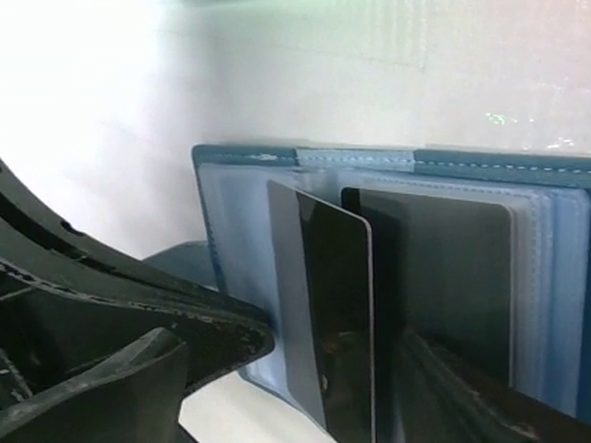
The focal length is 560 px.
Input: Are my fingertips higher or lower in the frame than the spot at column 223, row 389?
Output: higher
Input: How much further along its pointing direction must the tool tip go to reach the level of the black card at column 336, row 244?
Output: about 2.6 cm
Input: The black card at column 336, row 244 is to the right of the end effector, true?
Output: yes
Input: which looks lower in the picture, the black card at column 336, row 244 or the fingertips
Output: the fingertips
